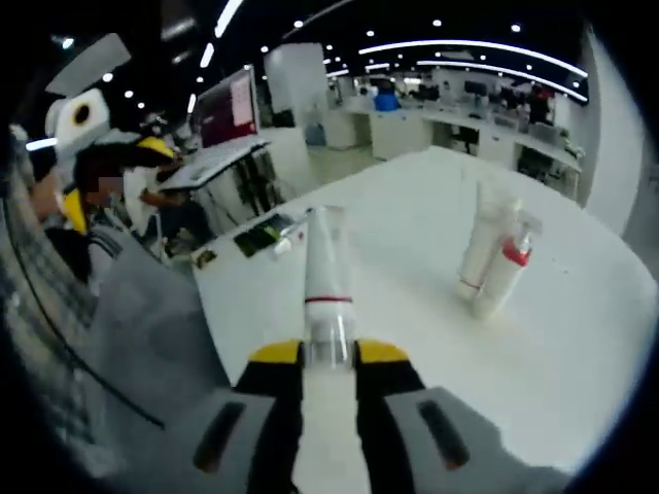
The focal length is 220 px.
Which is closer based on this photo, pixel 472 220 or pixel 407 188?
pixel 472 220

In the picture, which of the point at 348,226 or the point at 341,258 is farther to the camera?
the point at 348,226

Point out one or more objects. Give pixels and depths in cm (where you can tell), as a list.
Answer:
- red band (328,300)
- white table (412,340): 25.5 cm
- red-collared pump bottle (508,273): 18.7 cm
- white tube (480,242): 22.3 cm
- dark packet (257,239): 48.6 cm

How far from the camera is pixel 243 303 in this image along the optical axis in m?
0.345

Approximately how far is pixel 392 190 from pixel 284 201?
5.717ft

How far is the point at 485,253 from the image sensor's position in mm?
221

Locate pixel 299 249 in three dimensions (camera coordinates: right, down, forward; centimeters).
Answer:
(-6.2, 0.9, 43.7)

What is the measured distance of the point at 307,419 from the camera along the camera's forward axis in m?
0.191

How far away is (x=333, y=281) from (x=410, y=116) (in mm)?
2811

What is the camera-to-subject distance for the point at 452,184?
579 millimetres

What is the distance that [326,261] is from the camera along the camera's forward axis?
132mm

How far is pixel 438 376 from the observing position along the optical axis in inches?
8.17

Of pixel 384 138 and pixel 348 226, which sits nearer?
pixel 348 226

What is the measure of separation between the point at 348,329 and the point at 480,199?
8.51 inches

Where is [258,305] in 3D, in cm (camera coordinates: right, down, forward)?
(-11.8, 10.1, 33.7)

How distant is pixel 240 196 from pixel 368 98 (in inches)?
100.89

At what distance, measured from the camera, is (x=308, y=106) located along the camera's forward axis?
12.586ft

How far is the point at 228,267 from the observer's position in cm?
42.5
